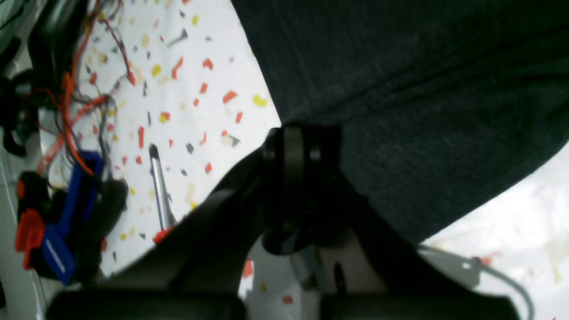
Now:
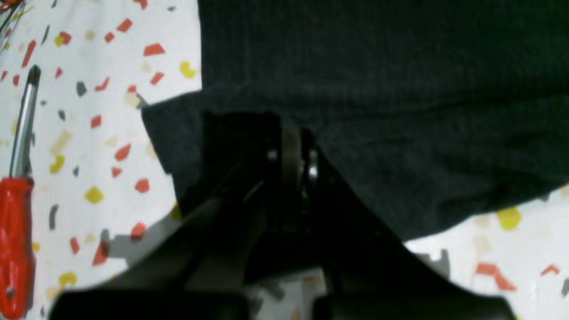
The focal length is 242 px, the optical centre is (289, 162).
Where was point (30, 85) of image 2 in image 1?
[154, 159]
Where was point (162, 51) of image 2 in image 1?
[235, 95]
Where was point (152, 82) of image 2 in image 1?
[236, 121]
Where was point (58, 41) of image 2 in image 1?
[162, 119]
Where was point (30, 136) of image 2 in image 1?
[167, 196]
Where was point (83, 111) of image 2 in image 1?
[197, 164]
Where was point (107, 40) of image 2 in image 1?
[195, 104]
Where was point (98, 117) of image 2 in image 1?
[208, 164]
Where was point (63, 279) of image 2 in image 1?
hidden
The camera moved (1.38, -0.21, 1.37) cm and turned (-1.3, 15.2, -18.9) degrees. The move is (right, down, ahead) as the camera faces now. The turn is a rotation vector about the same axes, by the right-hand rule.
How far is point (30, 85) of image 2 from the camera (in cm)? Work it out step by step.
Match in image 1: (154, 159)
Lens distortion: too large to triangulate
Depth ≈ 15.2 cm
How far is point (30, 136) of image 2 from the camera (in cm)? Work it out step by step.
Match in image 1: (167, 196)
Lens distortion: too large to triangulate
Depth ≈ 14.8 cm
